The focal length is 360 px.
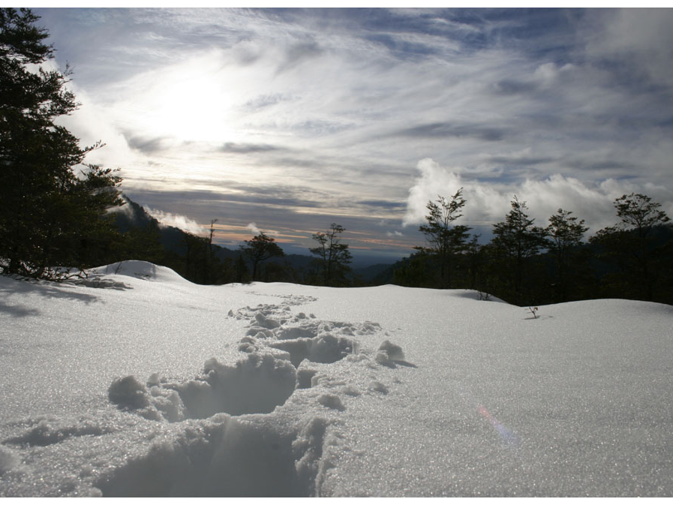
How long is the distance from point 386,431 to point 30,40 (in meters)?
10.0

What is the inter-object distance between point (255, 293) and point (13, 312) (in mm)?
4238

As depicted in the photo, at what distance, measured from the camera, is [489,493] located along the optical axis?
3.26 feet

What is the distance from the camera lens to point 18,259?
533 cm

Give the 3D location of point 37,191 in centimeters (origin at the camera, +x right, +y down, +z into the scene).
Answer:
(-519, -105, 622)

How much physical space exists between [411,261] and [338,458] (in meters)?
18.2

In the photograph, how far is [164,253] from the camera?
96.9 ft

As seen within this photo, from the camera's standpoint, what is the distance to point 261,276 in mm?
31123

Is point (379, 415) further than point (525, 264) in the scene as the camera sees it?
No

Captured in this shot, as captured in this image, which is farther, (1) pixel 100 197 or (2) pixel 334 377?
(1) pixel 100 197

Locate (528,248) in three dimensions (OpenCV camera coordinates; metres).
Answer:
(10.31, -0.20, 19.29)

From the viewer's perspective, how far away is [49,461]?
3.25 ft

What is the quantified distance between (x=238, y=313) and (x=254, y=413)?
1.94m

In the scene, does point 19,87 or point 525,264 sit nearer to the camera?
point 19,87

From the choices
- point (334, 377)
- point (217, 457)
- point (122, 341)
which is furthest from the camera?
point (122, 341)

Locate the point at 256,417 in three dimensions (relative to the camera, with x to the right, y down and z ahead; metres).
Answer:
(-0.29, 0.59, 1.29)

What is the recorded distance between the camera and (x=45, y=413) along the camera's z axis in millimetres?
1209

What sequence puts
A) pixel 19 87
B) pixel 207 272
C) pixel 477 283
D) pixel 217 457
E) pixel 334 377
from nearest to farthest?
1. pixel 217 457
2. pixel 334 377
3. pixel 19 87
4. pixel 477 283
5. pixel 207 272

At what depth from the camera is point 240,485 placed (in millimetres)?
1104

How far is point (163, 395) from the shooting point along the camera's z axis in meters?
1.45

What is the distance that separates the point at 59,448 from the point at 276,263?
98.8 feet

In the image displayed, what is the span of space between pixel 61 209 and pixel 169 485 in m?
7.62

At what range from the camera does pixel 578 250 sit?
64.8ft
